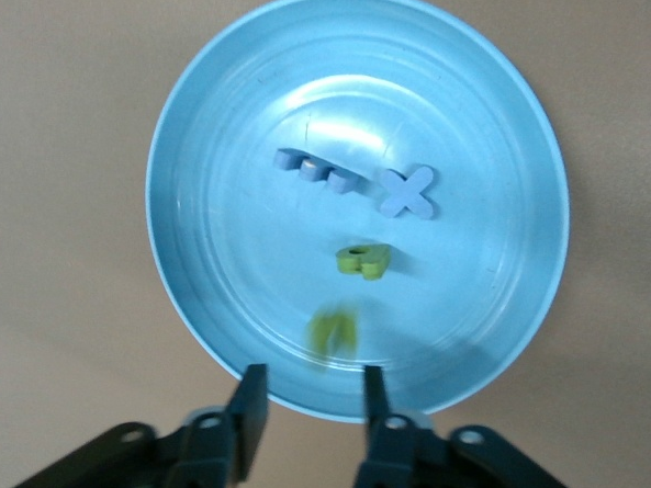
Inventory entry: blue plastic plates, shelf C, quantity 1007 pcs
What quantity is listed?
The listed quantity is 1007 pcs.

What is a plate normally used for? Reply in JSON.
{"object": "plate", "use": "holding or serving food"}

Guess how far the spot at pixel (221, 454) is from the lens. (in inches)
3.9 in.

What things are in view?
A round blue plate holding two blue and two green small pieces, with two black gripper fingers at the bottom edge.

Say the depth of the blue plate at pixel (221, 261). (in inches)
About 9.3 in.

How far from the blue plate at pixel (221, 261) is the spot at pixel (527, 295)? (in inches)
6.1 in

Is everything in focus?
No, one green piece is blurred.

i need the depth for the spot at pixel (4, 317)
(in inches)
It's roughly 12.6 in from the lens.

